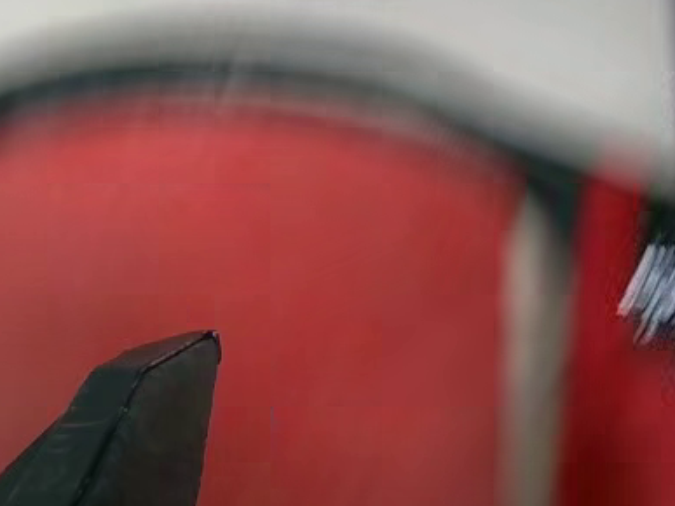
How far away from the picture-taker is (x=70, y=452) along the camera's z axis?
2.64 inches

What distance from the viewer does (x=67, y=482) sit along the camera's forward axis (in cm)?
6.3

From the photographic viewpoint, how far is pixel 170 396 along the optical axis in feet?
0.27

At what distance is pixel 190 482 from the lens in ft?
0.29

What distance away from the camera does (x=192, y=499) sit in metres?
0.09
